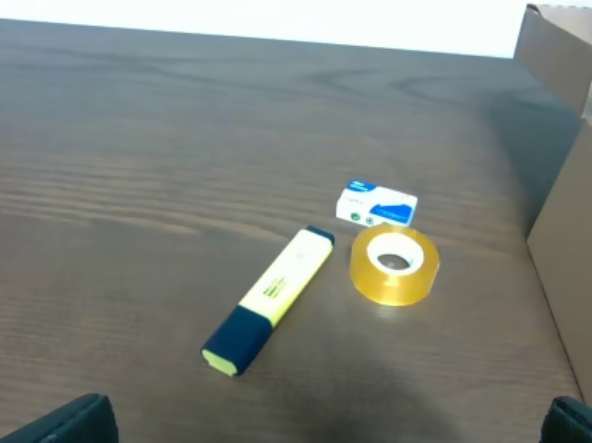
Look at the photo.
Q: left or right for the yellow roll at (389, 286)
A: right
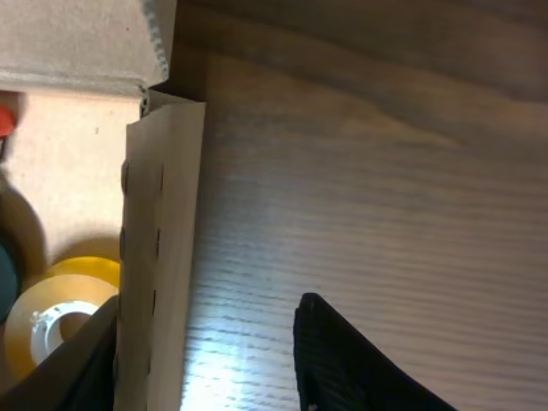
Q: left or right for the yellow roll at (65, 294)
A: left
